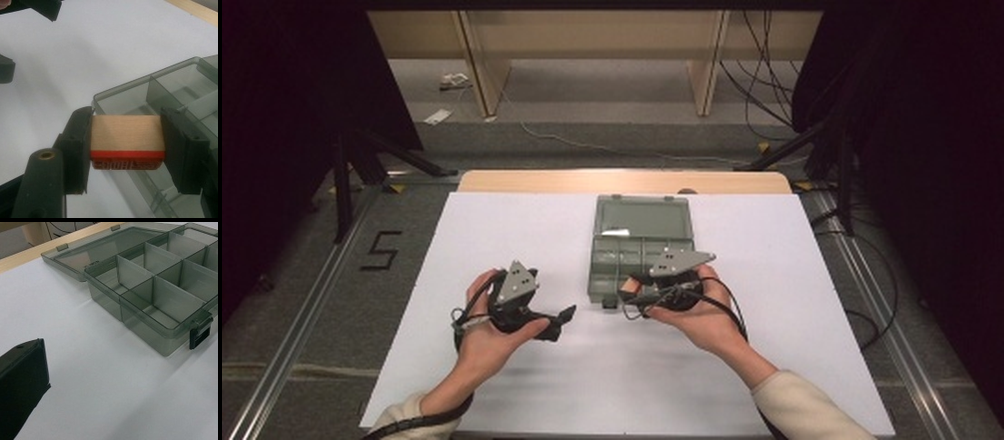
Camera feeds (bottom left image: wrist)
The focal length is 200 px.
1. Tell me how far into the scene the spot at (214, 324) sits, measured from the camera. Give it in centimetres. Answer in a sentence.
From the viewpoint of this photo, the spot at (214, 324) is 20.6 cm away.
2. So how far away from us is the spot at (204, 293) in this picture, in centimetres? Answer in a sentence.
Along the camera's viewing axis, the spot at (204, 293) is 21.8 cm out.
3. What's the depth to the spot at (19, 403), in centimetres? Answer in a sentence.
In this image, the depth of the spot at (19, 403) is roughly 7.5 cm.
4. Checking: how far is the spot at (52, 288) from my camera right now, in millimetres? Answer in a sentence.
The camera sees the spot at (52, 288) at a depth of 283 mm.
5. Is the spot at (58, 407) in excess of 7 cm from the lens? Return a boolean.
true
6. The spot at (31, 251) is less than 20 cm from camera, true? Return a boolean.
false
